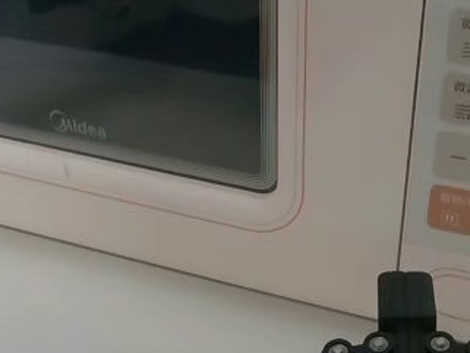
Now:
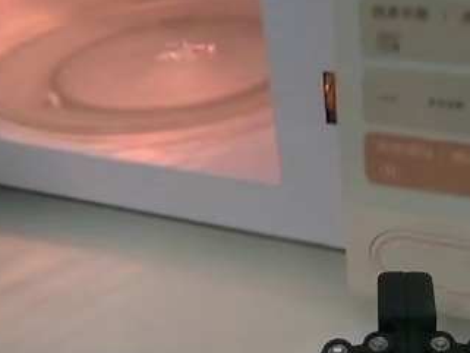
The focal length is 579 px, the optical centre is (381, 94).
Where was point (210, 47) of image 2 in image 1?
hidden
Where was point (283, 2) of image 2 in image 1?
[375, 71]
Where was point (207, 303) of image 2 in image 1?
[260, 327]
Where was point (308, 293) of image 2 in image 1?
[351, 321]
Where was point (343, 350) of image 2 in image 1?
on the gripper
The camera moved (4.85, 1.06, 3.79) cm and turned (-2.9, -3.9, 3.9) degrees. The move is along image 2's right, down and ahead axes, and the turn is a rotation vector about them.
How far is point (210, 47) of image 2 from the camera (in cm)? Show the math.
In image 1: hidden, so can't triangulate
Estimated depth ≈ 43.8 cm
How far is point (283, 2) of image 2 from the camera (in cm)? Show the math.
In image 1: (375, 71)
Lens distortion: small
With the camera's turn undone = (375, 71) rotated by (2.9, 3.9, -3.9) degrees = (412, 41)
Parallax in x = 412 − 283 = 129 px
Pixels from centre = 412 − 381 = 31 px
Depth = (focal length × move right − pixels from centre × move ahead) / parallax = (579 × 4.85 − 31 × 3.79) / 129 = (2808.15 − 117.49) / 129 = 2690.66 / 129 = 20.9 cm
